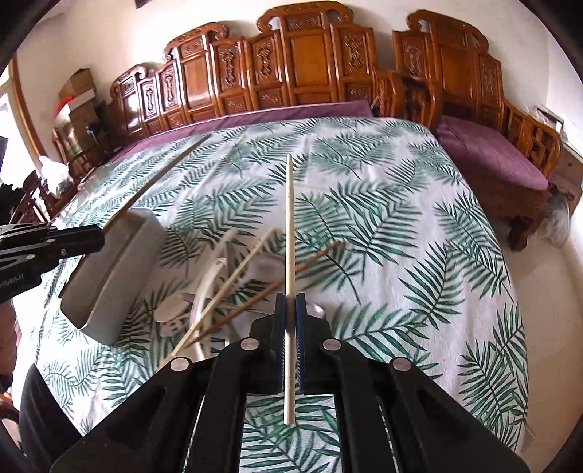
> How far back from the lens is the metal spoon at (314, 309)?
0.211m
